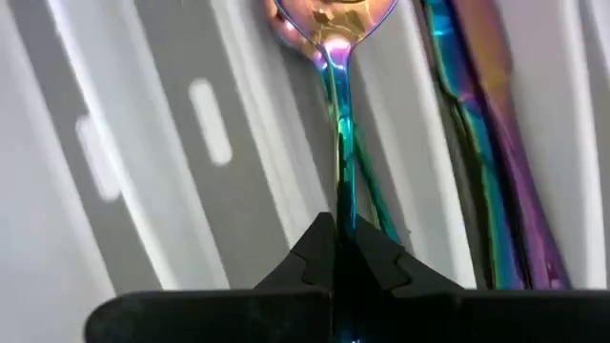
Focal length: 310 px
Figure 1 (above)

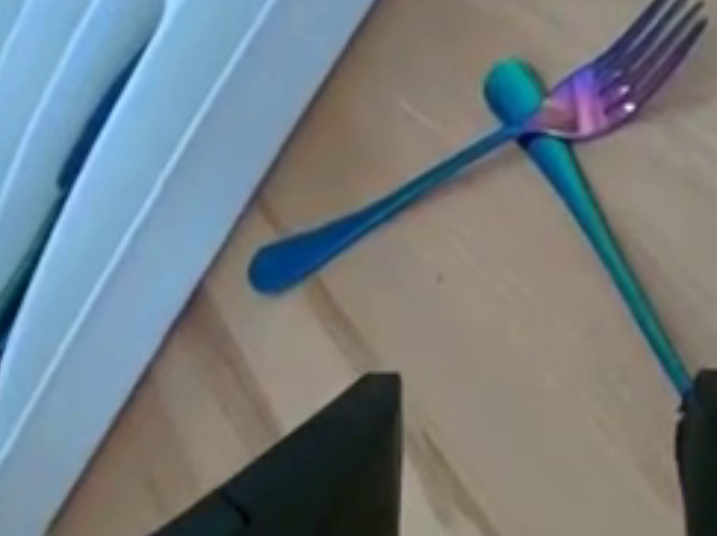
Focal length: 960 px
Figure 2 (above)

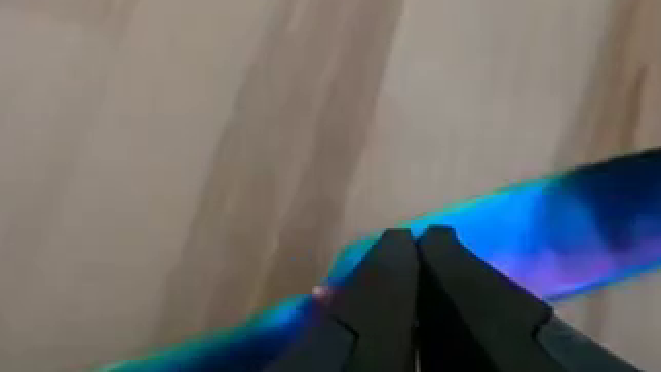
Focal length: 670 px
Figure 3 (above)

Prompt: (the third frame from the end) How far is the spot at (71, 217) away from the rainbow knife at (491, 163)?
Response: 177 mm

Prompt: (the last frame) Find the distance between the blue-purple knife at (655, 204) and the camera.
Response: 113 mm

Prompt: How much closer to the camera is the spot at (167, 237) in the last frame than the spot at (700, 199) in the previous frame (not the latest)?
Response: 141 mm

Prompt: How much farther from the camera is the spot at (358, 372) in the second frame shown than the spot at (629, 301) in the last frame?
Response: 218 mm

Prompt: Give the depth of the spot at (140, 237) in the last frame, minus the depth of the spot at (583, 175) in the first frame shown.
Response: -21 mm

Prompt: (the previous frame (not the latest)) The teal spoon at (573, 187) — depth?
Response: 279 mm

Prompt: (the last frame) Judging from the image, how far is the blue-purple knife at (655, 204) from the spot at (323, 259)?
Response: 58 mm

